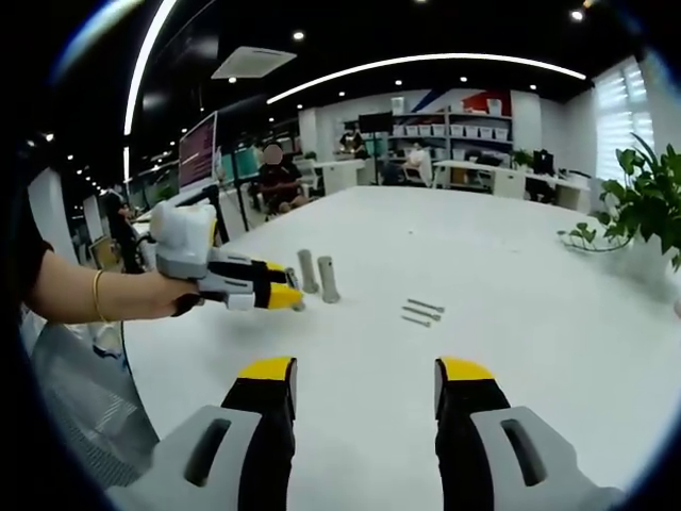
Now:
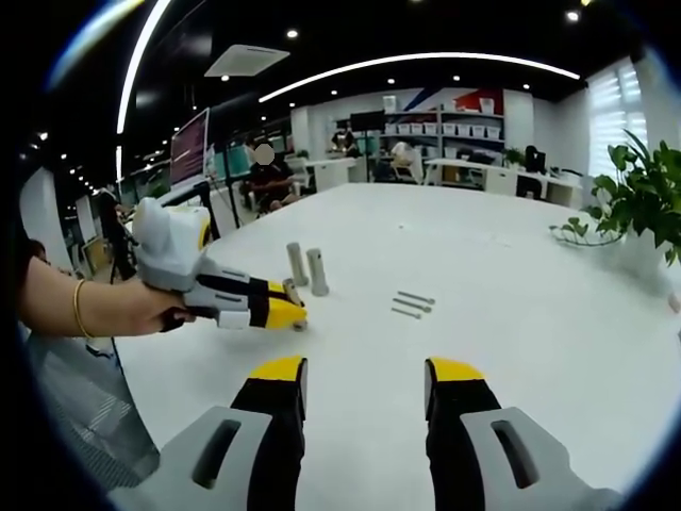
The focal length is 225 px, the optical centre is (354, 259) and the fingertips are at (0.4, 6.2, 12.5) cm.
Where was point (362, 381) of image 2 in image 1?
[370, 386]
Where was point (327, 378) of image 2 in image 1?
[333, 381]
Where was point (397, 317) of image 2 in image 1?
[406, 325]
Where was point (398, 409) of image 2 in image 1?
[405, 412]
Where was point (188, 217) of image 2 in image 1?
[200, 215]
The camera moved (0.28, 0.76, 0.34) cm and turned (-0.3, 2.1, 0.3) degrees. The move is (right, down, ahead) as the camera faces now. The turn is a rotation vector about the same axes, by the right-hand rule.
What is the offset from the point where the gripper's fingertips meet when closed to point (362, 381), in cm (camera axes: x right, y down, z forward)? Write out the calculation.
Match in image 1: (370, 386)
Lens distortion: too large to triangulate
Estimated depth ~ 18.7 cm
Right of the camera ~ 0.7 cm
Down from the camera ~ 11.4 cm
From the fingertips = (right, down, depth) - fingertips = (0.7, 11.4, 18.7) - (0.4, 6.2, 12.5) = (0.3, 5.2, 6.2) cm
Would closing now pinch that exact spot? no
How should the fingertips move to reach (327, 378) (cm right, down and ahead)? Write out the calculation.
Match in image 1: (333, 381)
Lens distortion: too large to triangulate
Estimated depth ~ 19.1 cm
Right of the camera ~ -2.6 cm
Down from the camera ~ 11.3 cm
From the fingertips = (right, down, depth) - fingertips = (-2.6, 11.3, 19.1) - (0.4, 6.2, 12.5) = (-3.0, 5.1, 6.6) cm
Would closing now pinch that exact spot? no
